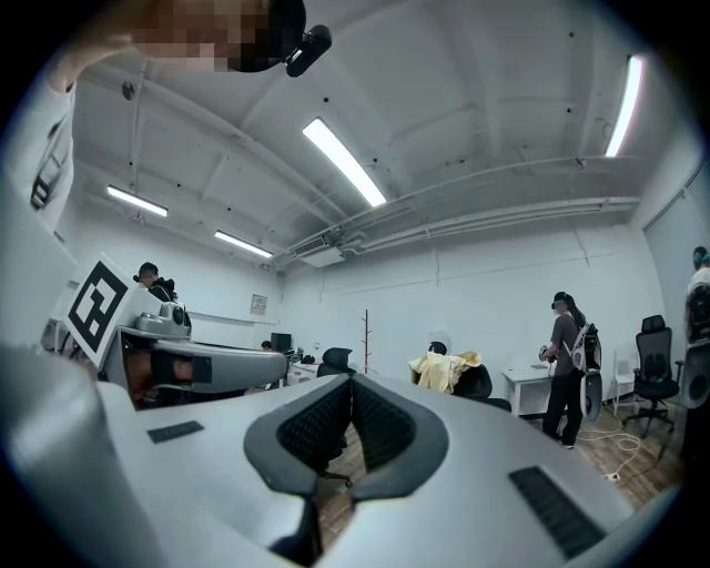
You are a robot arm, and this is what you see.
the depth at the surface at (462, 351)? No need to be exact.
2.0 m
the depth at the surface at (430, 224)? No need to be exact.
2.1 m
the depth at the surface at (333, 277)? No need to be exact.
3.8 m
